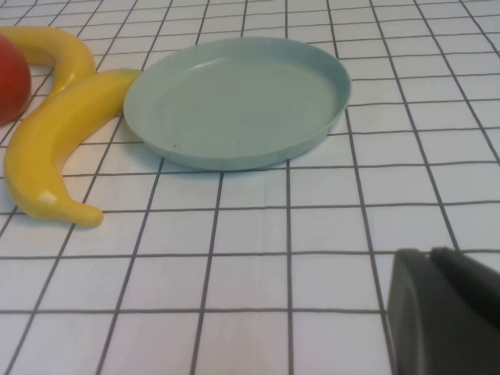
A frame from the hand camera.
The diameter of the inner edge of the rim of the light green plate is 18 cm.
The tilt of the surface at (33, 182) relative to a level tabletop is 16 degrees.
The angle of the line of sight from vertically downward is 48 degrees.
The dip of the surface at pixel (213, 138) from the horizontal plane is 0 degrees.
